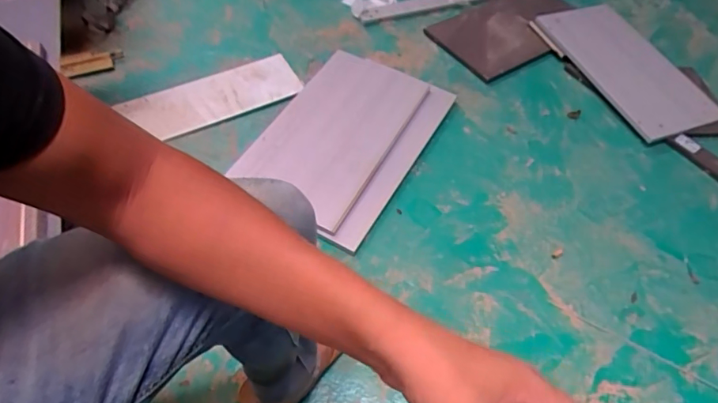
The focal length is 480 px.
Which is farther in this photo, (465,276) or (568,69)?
(568,69)

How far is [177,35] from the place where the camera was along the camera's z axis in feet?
4.88

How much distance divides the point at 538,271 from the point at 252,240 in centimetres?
88.5

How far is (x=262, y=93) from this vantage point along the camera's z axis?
4.491 ft

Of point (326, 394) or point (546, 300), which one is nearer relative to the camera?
point (326, 394)

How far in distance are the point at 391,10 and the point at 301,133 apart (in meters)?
0.71

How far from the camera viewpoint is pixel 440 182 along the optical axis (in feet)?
3.99

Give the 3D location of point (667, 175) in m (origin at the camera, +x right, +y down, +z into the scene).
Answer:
(0.807, -0.069, 1.264)

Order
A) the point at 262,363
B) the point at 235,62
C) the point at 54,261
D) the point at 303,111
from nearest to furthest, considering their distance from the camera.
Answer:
the point at 54,261 < the point at 262,363 < the point at 303,111 < the point at 235,62

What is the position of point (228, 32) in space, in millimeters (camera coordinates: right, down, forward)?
(-423, -545, 1563)

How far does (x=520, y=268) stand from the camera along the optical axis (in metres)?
1.09

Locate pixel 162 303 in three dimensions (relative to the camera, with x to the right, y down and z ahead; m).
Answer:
(-0.174, 0.091, 0.430)

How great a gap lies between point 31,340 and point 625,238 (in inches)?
46.04

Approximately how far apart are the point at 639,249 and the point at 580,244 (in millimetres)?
136

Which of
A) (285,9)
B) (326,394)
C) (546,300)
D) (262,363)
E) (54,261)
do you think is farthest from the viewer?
(285,9)

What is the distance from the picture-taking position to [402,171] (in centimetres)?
122.3

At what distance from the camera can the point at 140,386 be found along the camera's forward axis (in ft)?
1.38

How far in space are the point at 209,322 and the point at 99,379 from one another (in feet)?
0.32

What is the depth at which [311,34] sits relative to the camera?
1619mm

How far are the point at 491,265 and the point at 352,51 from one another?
831 millimetres

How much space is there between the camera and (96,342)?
0.42 meters

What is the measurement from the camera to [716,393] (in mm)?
942

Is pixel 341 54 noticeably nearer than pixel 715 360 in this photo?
No
